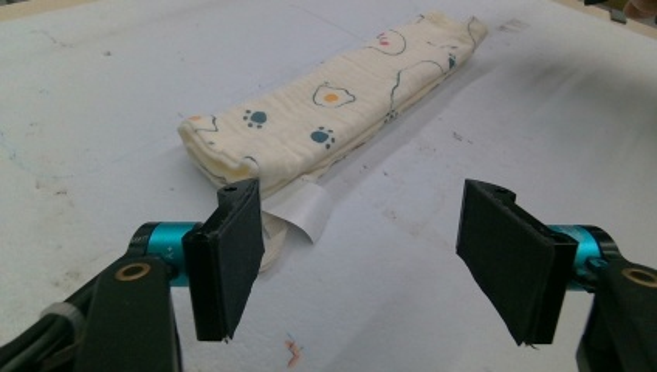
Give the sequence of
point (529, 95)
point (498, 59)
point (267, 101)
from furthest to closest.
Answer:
point (498, 59)
point (529, 95)
point (267, 101)

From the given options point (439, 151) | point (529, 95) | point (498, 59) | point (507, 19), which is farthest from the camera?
point (507, 19)

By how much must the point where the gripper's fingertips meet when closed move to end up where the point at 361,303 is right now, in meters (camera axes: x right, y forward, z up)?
(0.006, 0.048, -0.050)

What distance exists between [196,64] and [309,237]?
18.8cm

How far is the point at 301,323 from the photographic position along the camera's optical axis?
0.150 meters

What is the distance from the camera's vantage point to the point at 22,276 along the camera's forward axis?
0.149 metres

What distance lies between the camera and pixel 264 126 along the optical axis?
20.6 cm

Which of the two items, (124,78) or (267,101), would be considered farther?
(124,78)

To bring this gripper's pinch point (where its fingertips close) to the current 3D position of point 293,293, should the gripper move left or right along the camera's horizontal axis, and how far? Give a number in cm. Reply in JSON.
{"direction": "left", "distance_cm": 2.7}

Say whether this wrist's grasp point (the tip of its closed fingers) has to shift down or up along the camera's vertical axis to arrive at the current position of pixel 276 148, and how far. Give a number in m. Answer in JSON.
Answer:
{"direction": "up", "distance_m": 0.027}

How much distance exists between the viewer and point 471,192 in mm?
99

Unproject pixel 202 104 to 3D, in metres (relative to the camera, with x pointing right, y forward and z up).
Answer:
(-0.091, 0.244, 0.059)

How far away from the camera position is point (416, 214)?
200 millimetres

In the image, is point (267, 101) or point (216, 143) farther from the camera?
point (267, 101)

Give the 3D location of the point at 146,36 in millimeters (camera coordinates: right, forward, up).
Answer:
(-160, 295, 132)

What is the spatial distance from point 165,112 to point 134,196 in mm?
75

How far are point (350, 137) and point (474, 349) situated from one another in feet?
0.431

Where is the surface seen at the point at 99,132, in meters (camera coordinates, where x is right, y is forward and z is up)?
(-0.145, 0.213, 0.034)

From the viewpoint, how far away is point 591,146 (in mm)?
268

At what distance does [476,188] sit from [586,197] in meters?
0.191

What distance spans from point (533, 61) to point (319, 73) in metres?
0.253

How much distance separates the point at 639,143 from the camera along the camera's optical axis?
11.03 inches

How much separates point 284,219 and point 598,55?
1.421ft

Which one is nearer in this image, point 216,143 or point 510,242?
point 510,242

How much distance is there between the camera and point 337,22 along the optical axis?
35.7cm

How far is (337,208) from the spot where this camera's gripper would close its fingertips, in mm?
84

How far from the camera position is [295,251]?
17.4cm
